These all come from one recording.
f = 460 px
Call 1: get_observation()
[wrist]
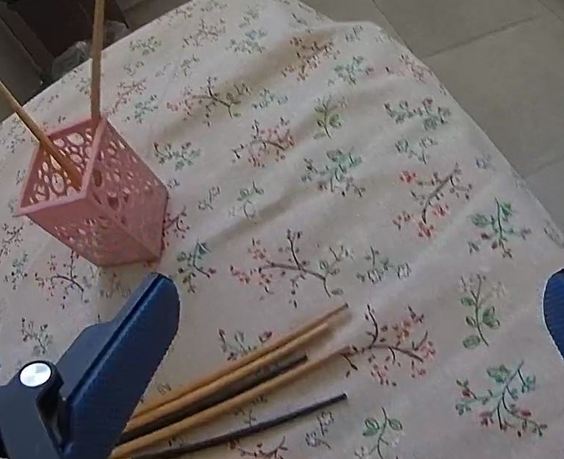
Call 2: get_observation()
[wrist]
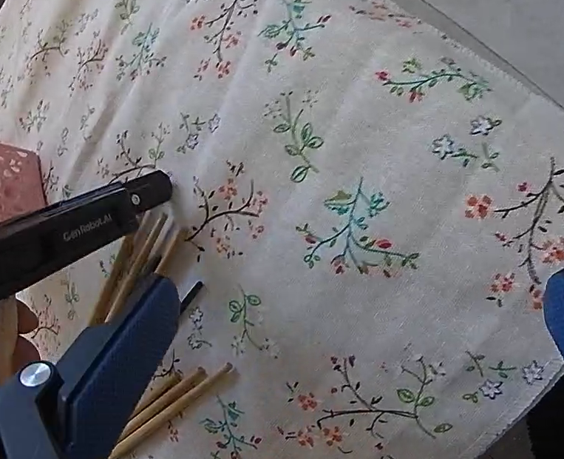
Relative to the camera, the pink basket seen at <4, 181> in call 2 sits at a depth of 31.7cm.
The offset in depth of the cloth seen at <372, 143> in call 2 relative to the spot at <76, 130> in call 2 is -13.2cm.
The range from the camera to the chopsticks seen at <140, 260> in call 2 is 26.1cm.
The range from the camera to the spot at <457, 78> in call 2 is 18.1cm.
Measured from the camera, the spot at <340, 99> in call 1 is 36.8cm away.
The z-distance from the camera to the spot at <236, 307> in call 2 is 23.3cm.
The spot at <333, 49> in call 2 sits 20.8cm from the camera.
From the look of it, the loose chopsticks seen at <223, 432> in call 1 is 27.3cm from the camera.
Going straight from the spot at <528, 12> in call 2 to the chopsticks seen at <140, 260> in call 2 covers 43.5cm.
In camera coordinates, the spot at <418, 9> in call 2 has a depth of 45.6cm.
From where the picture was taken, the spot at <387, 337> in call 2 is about 18.8cm away.
